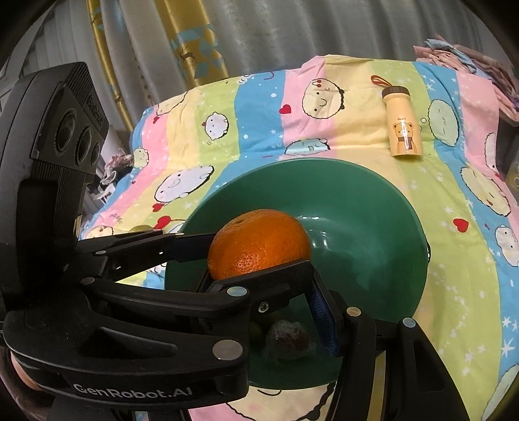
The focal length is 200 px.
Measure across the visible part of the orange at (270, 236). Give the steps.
True size ≈ 5.8 cm
Edge pixels: (209, 251), (304, 229)
Apparent size = sqrt((304 - 209)^2 + (251 - 229)^2) = 98 px
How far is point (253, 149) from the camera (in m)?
0.478
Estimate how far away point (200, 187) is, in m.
0.408
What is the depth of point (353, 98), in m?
0.327
